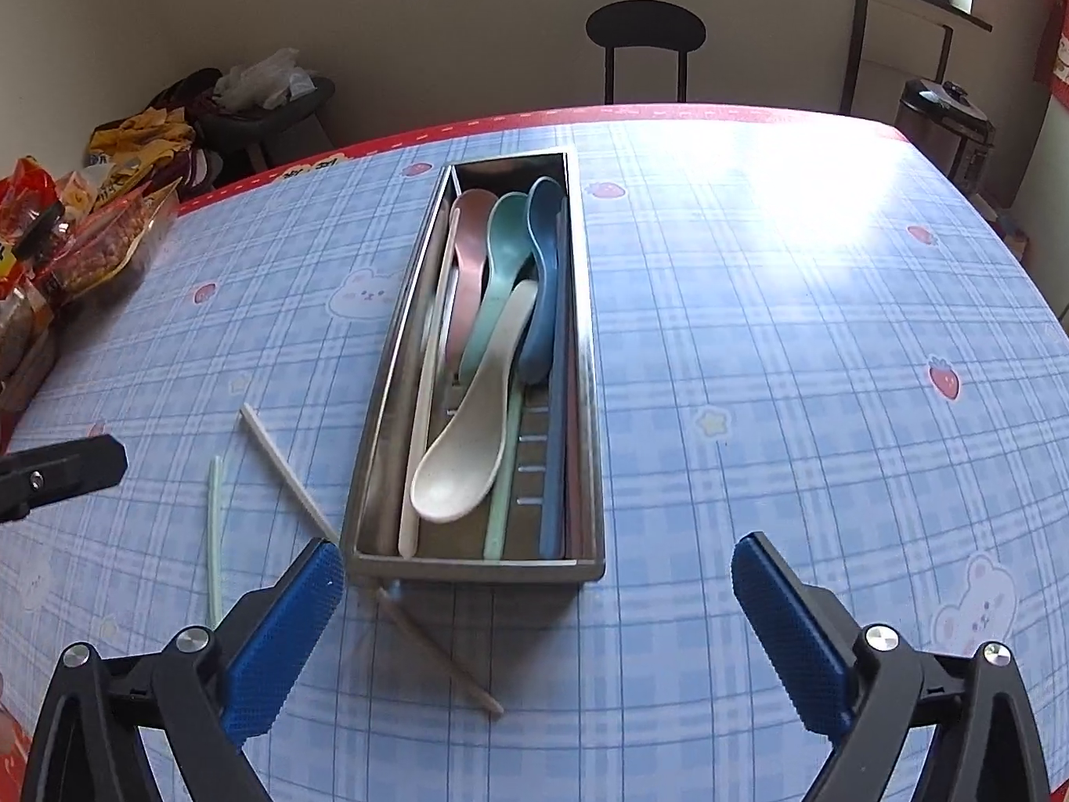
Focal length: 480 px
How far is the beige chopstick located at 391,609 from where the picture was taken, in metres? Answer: 0.184 metres.
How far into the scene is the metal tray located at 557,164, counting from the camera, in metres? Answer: 0.313 metres.
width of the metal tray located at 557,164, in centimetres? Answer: 9.6 centimetres.
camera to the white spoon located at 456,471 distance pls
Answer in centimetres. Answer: 20.6 centimetres.
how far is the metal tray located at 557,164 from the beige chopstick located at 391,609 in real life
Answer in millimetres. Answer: 296 millimetres.
